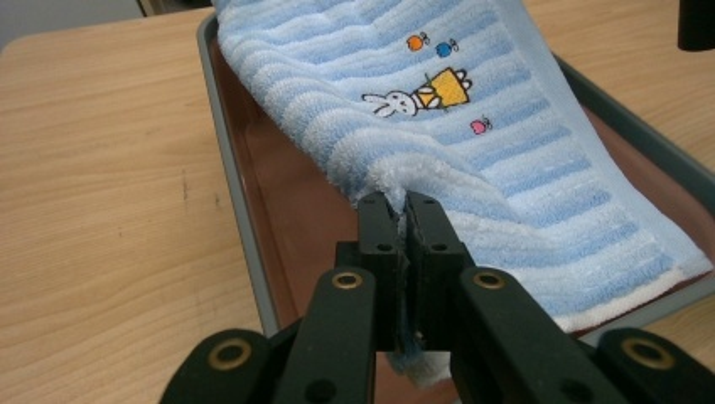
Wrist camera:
[request] How far from the blue striped towel at x=471, y=127 is the white rabbit at x=392, y=103?
[reply] They're about 0.04 m apart.
[request] What is the depth value of the white rabbit at x=392, y=103?
[reply] Approximately 0.20 m.
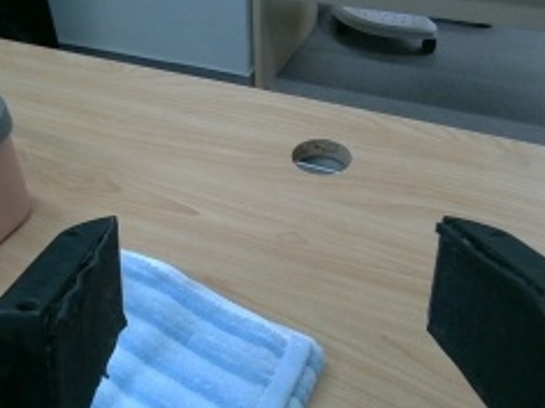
[request] How far from point x=358, y=17 is point x=219, y=325?
[reply] They're about 1.77 m apart.
[request] What is the depth value of point x=379, y=188?
[reply] Approximately 0.40 m.
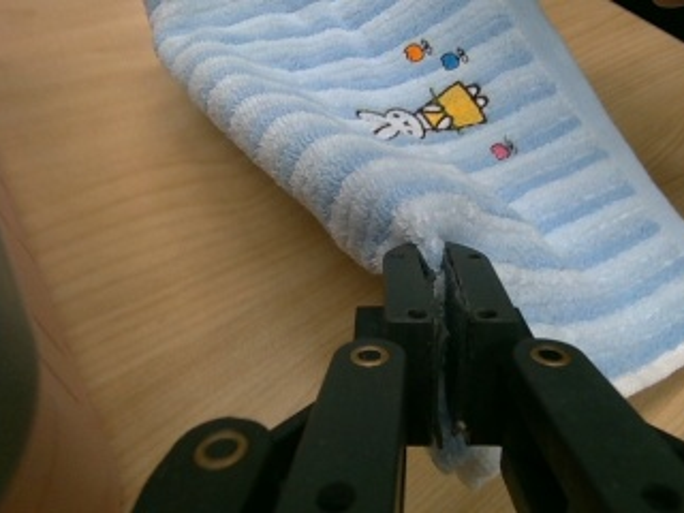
[request] How far from point x=118, y=488 is the light-blue striped towel at x=486, y=161?
[reply] They're about 0.17 m apart.
[request] What is the depth value of the light-blue striped towel at x=486, y=161?
[reply] Approximately 0.19 m.
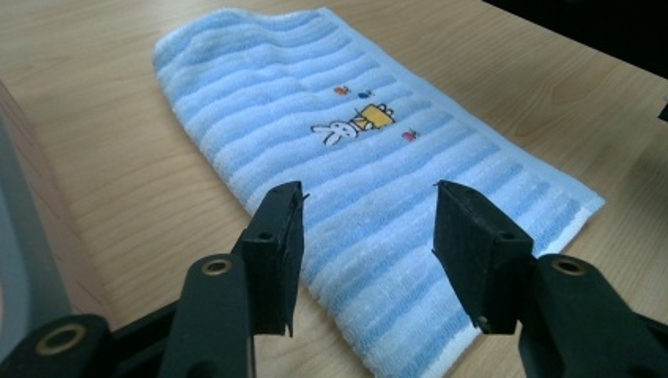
[request] How far from point x=237, y=22 is the towel at x=355, y=134?
[reply] They're about 0.12 m apart.
[request] What is the depth value of point x=298, y=364?
[reply] Approximately 0.14 m.
